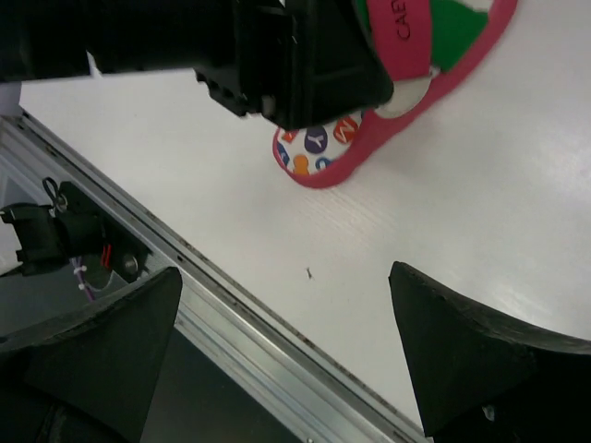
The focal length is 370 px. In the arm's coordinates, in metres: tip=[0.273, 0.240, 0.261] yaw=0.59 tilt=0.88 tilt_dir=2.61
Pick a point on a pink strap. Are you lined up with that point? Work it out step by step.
Pink strap: at (401, 22)
Where the gripper would land if lowered vertically: (403, 219)
Offset right in the picture: about 0.016 m
Offset up in the picture: about 0.144 m
Picture right, in the arm's axes = (cos(yaw), sin(yaw)) = (cos(0.59), sin(0.59)) = (0.831, 0.556)
Picture up, in the arm's axes = (-sin(yaw), cos(yaw)) = (-0.556, 0.831)
Move = offset right * picture right + offset up * picture up = 0.016 * (0.831, 0.556) + 0.144 * (-0.556, 0.831) = (-0.067, 0.129) m
New position = tip + move = (0.273, 0.240) + (-0.067, 0.129) = (0.206, 0.369) m
Distance to move = sqrt((-0.067)^2 + 0.129^2) = 0.145 m
Lined up (within 0.02 m)? 0.145 >= 0.02, so no
